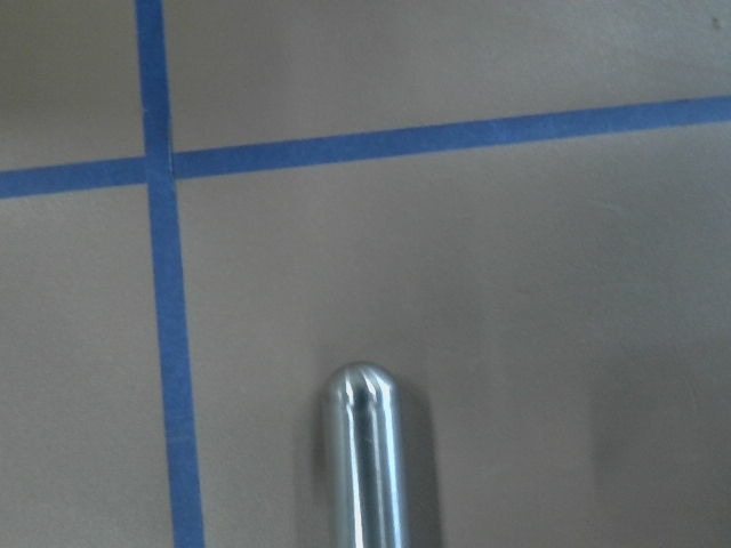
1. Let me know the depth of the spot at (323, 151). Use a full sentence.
The camera is separated from the spot at (323, 151) by 0.186 m.
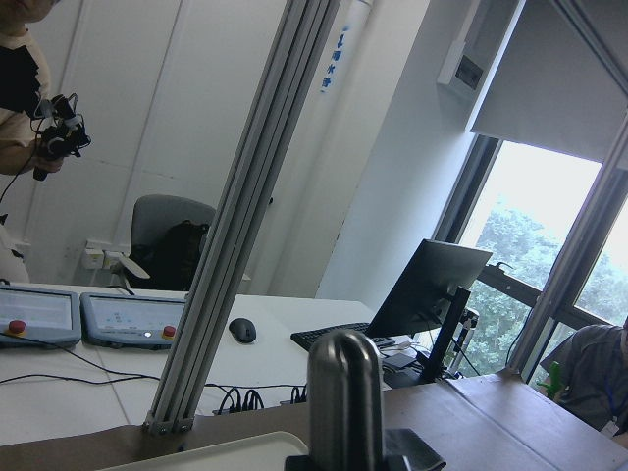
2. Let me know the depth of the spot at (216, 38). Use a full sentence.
The camera is separated from the spot at (216, 38) by 2.475 m.
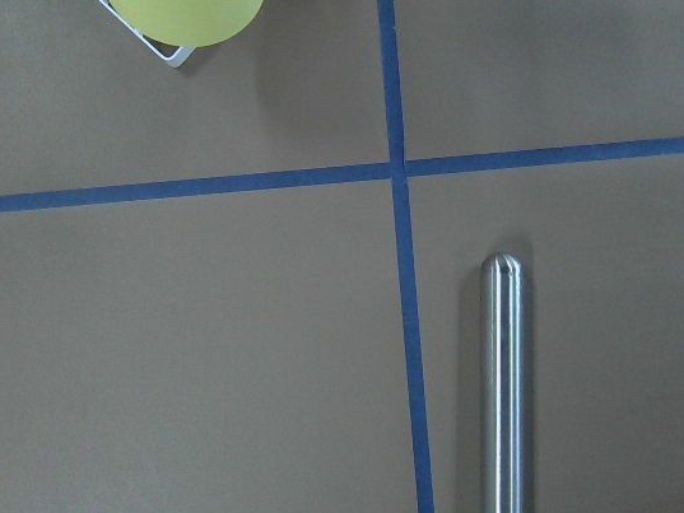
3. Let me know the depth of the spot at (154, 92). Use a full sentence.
The camera is separated from the spot at (154, 92) by 0.357 m.
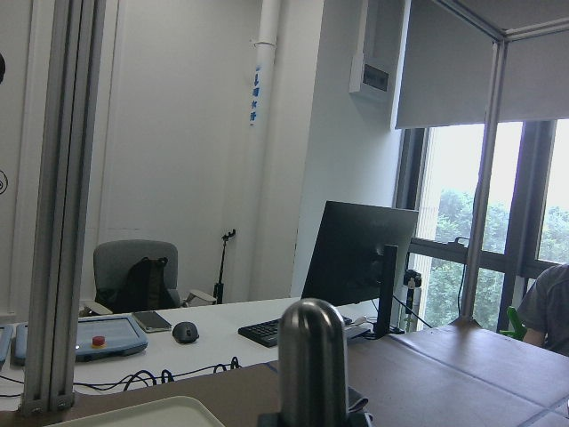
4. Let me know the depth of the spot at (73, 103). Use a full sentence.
The camera is separated from the spot at (73, 103) by 0.570 m.
